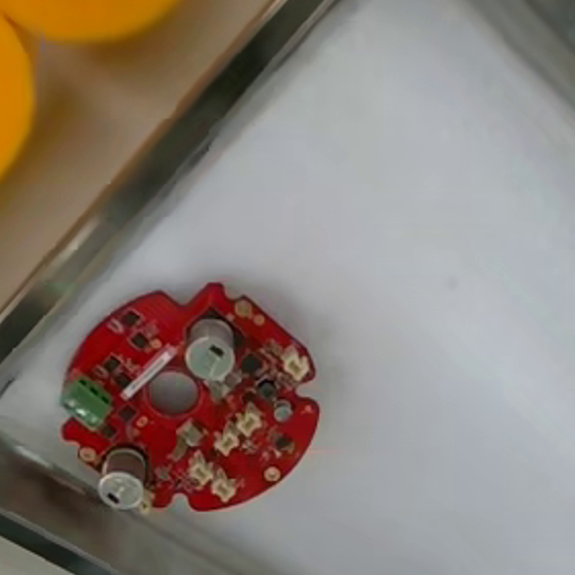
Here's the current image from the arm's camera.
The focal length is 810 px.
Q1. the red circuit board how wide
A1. about 9.1 centimetres

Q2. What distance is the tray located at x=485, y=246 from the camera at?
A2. about 28.1 centimetres

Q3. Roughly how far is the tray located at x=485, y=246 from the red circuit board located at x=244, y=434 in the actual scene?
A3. about 10.8 centimetres

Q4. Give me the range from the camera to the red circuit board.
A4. about 29.1 centimetres

